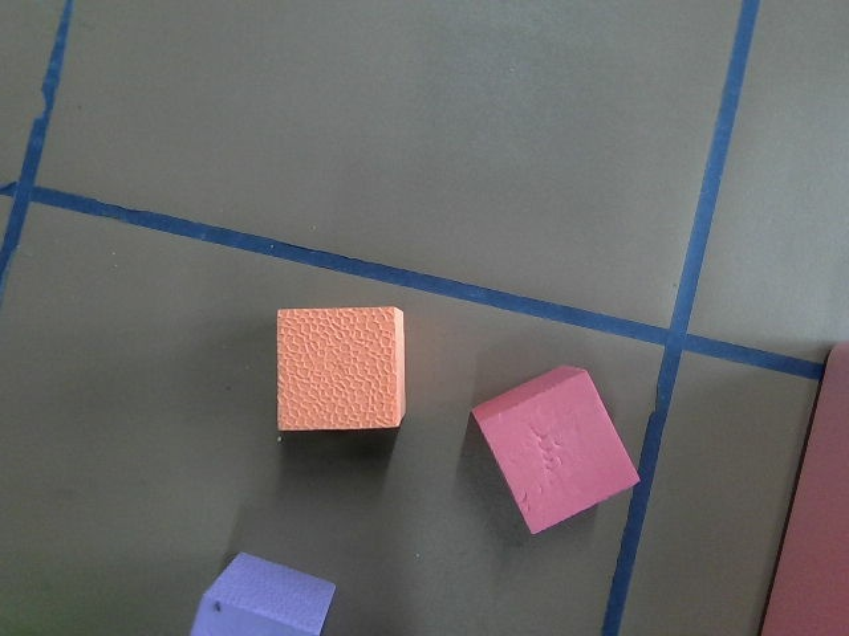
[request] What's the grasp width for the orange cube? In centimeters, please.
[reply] 6.3
